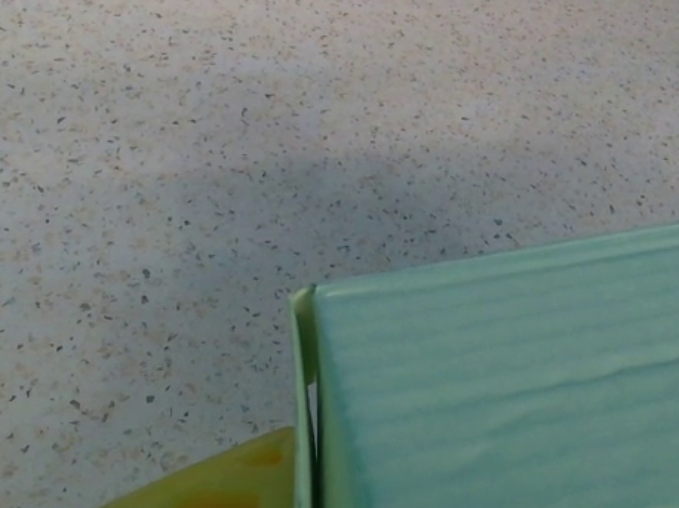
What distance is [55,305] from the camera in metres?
0.218

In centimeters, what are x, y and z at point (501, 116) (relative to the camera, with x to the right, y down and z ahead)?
(9.3, -8.0, 33.5)

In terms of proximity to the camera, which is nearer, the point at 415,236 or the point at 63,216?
the point at 63,216

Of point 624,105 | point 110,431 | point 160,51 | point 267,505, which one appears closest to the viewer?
point 267,505

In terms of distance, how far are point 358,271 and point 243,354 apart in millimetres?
64

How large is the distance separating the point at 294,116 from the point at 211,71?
0.051 m

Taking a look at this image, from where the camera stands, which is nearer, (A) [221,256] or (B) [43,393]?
(B) [43,393]

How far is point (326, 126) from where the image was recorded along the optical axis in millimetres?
298

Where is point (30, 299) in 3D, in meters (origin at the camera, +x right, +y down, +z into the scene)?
(-0.119, 0.018, 0.216)

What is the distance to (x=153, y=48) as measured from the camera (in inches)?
11.81

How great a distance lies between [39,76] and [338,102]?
150 mm

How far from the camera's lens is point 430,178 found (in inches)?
11.67

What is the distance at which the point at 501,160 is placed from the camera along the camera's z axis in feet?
1.036

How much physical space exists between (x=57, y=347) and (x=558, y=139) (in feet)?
0.922

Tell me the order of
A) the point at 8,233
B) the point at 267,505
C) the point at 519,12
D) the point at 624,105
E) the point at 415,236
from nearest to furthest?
1. the point at 267,505
2. the point at 8,233
3. the point at 415,236
4. the point at 624,105
5. the point at 519,12

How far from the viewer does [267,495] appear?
0.227 feet

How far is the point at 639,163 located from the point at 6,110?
0.339 meters

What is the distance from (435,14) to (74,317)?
28.8 cm

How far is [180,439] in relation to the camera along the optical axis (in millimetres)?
204

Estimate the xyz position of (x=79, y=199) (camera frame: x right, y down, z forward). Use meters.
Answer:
(-0.112, -0.024, 0.243)

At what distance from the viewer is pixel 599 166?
0.331 metres

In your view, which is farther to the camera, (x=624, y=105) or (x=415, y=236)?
(x=624, y=105)

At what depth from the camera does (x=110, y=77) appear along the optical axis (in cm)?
28.2
